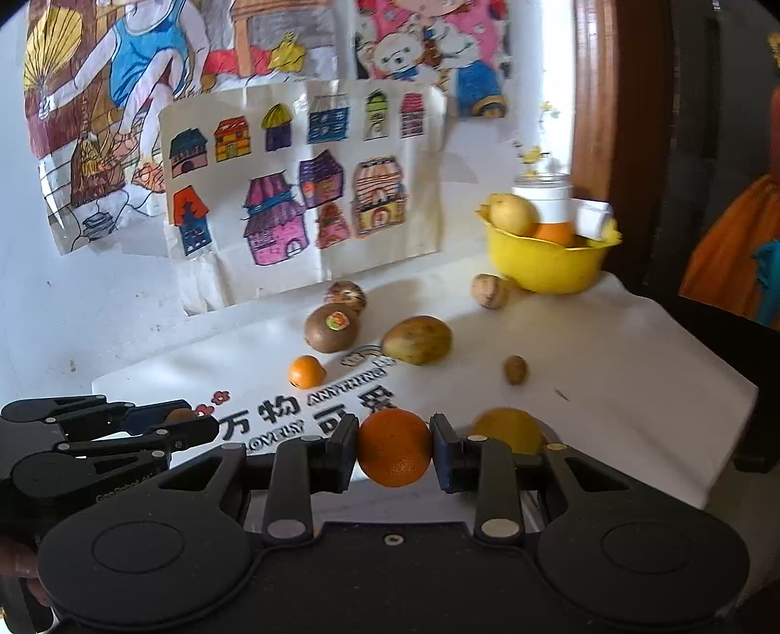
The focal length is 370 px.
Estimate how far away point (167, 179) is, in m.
0.31
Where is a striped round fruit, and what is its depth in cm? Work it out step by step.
Pixel: (345, 294)
Edges: (327, 288), (367, 301)
Size in the image = sqrt((367 - 327)^2 + (301 - 288)^2) = 42 px
True size: about 5.1 cm
Distance from the camera = focal length * true size / size in the image = 370 * 5.1 / 42 = 44.9 cm
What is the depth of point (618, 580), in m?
0.04
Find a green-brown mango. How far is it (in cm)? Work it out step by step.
Pixel: (417, 340)
Edges: (387, 332), (451, 348)
Size in the image = sqrt((451 - 387)^2 + (348 - 332)^2) = 66 px
True size: about 6.8 cm
Distance from the camera = focal length * true size / size in the image = 370 * 6.8 / 66 = 38.1 cm
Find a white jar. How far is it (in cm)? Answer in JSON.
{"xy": [541, 195], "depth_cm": 42.1}
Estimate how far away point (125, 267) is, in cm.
34.4
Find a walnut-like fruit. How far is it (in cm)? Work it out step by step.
Pixel: (489, 290)
Edges: (470, 288), (508, 295)
Size in the image = sqrt((508 - 470)^2 + (295 - 288)^2) = 39 px
True size: about 5.0 cm
Distance from the camera = focal length * true size / size in the image = 370 * 5.0 / 39 = 47.4 cm
